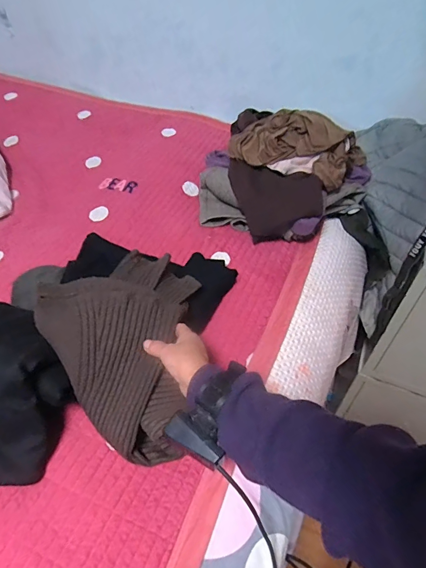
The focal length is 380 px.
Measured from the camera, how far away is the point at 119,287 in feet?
1.771

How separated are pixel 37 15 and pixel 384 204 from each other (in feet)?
3.814

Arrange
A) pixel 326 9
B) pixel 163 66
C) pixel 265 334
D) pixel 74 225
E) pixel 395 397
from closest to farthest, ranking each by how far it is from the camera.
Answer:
pixel 265 334 → pixel 74 225 → pixel 326 9 → pixel 395 397 → pixel 163 66

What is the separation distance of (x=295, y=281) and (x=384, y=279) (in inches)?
10.56

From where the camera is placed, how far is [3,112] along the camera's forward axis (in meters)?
1.143

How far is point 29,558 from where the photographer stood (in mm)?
429

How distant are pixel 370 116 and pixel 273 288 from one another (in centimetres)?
60.3

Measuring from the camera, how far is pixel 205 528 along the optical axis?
17.75 inches

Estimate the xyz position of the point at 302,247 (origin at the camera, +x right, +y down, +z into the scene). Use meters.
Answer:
(0.182, -0.074, 0.779)

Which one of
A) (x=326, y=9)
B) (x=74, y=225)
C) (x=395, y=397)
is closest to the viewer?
(x=74, y=225)

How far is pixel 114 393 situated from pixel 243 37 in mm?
964

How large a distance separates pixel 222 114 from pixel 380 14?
480 millimetres

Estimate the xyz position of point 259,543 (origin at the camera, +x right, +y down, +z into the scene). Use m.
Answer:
(0.056, 0.314, 0.463)

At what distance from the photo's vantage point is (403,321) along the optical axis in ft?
2.767

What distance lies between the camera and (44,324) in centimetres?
50.9

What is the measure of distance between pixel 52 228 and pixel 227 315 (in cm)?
42.1

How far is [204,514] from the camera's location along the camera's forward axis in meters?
0.462

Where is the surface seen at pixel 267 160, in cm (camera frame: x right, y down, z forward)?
(10.9, -24.9, 77.3)

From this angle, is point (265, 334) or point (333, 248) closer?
point (265, 334)

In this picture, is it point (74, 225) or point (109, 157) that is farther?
point (109, 157)

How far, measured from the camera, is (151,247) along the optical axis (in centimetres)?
77.1

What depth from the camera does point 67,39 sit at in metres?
1.169
